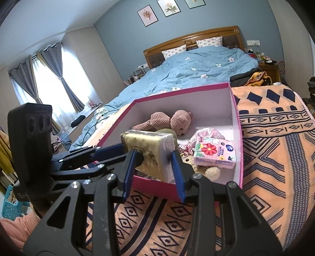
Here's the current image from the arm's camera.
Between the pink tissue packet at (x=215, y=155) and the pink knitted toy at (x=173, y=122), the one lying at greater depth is the pink knitted toy.
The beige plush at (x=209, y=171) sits sixteen centimetres from the camera.
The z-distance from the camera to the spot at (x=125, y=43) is two hundred eleven centimetres.
